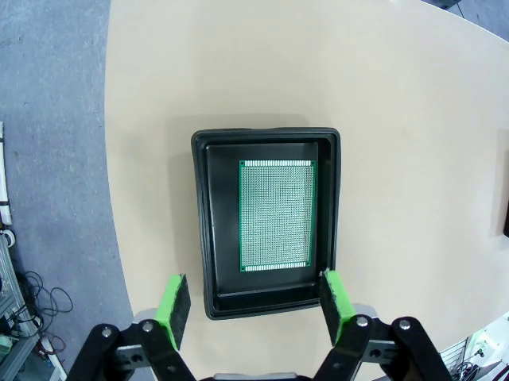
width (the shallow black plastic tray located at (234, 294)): 13.4 centimeters
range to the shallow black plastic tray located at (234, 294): 30.5 centimeters
